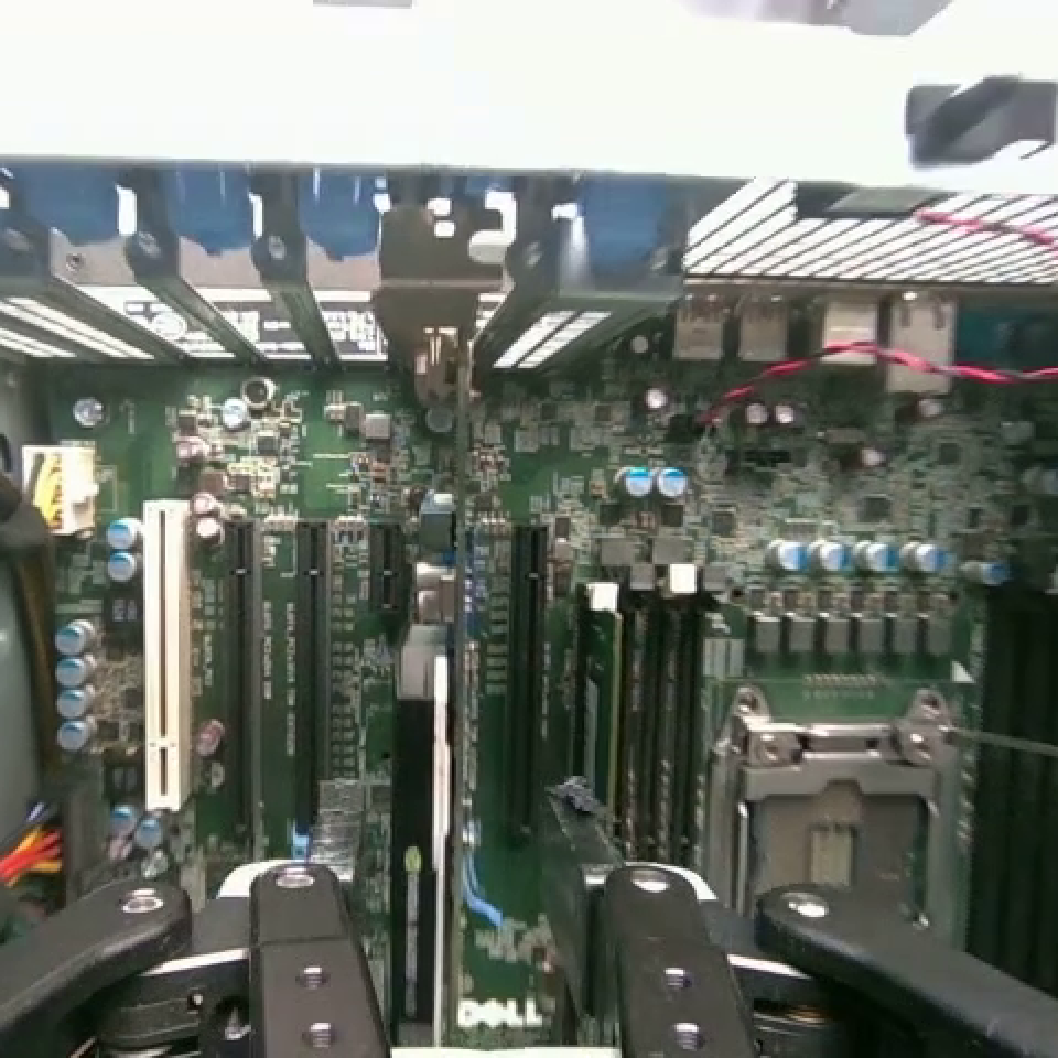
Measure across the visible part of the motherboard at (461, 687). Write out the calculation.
Real span: about 27.3 cm
Opposite edges: (61, 730), (984, 633)
Apparent span = sqrt((984 - 61)^2 + (730 - 633)^2) = 928 px
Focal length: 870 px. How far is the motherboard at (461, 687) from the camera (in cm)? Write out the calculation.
Distance = focal length * real span / apparent span = 870 * 27.3 / 928 = 25.6 cm
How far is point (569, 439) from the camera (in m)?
0.251
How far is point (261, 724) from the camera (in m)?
0.253
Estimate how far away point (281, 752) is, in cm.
25.3
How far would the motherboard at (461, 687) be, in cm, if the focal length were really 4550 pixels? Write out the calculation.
Distance = focal length * real span / apparent span = 4550 * 27.3 / 928 = 133.9 cm
